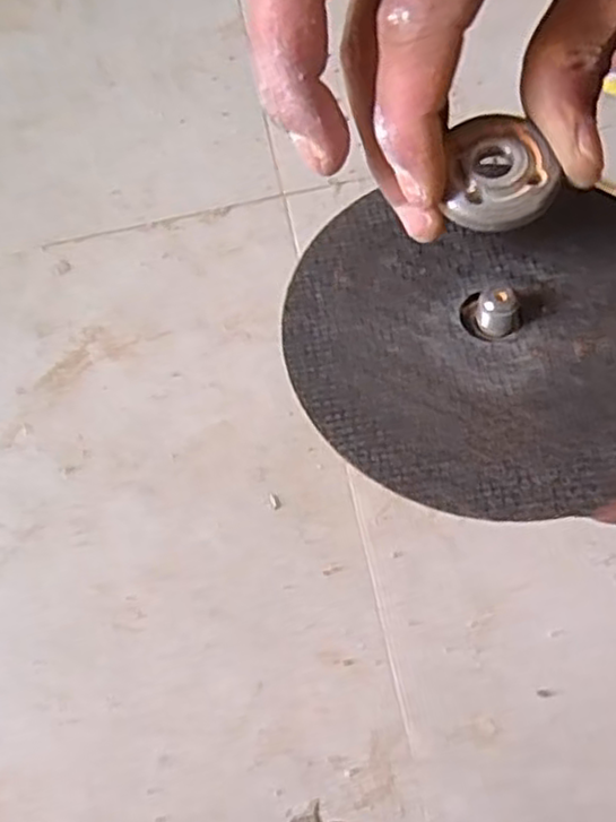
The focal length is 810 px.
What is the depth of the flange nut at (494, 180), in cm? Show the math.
Opposite edges: (448, 174), (562, 174)
Real size ≈ 2.6 cm
Size in the image = 562 − 448 = 114 px
Distance from the camera = focal length × real size / size in the image = 810 × 2.6 / 114 = 18.5 cm
